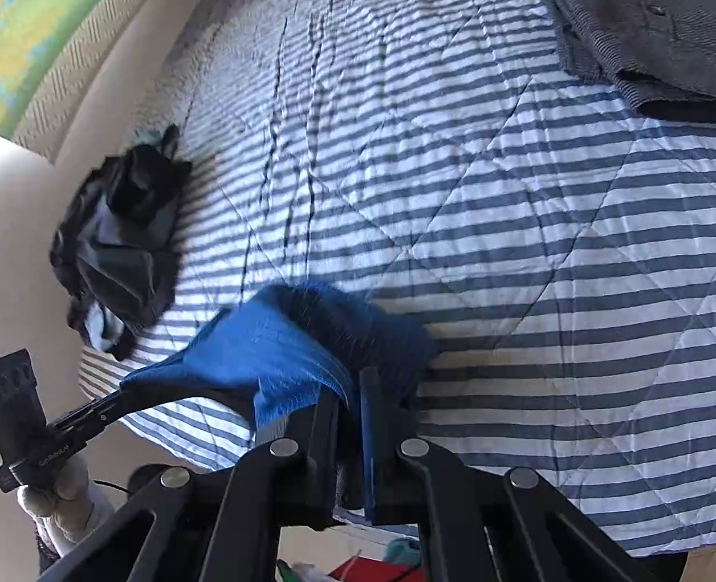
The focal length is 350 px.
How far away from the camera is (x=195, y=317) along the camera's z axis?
1.239 ft

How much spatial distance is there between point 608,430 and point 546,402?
4.6 cm

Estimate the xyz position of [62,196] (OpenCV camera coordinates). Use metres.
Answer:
(-0.681, -0.216, 0.578)

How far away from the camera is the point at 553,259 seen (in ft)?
0.651

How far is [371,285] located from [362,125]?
15.4 centimetres

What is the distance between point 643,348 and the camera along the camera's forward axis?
0.515ft

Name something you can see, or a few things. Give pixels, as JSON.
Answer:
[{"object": "shorts", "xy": [285, 348]}]

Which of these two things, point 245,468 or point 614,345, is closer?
point 245,468

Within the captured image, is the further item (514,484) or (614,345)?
(614,345)

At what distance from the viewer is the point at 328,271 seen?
0.947 feet

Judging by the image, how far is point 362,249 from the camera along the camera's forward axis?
0.275 metres

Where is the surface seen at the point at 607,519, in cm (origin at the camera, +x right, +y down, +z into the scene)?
(15.6, 14.2, 14.1)

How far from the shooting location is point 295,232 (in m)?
0.316

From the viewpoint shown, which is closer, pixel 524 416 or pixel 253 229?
pixel 524 416

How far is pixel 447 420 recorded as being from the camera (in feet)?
0.704

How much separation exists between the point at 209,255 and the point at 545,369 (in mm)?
360

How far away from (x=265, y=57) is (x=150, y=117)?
1.396 feet

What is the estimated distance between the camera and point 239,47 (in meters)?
0.496
